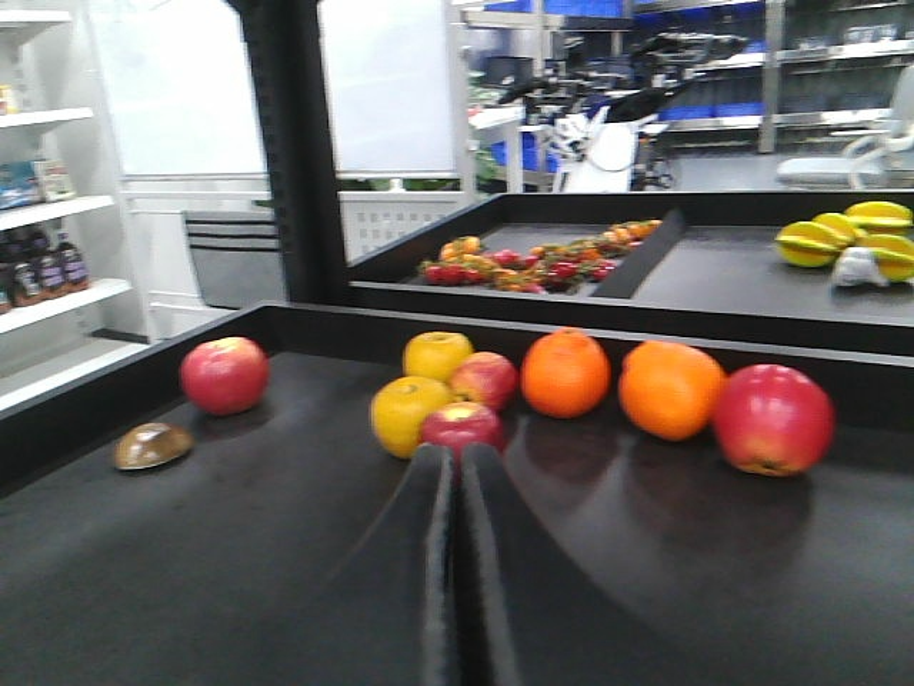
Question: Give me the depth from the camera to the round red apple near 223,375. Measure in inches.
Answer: 31.3 in

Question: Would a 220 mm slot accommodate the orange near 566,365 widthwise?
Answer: yes

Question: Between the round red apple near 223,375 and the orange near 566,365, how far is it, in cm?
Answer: 38.0 cm

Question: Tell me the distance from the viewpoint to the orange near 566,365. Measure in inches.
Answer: 28.3 in

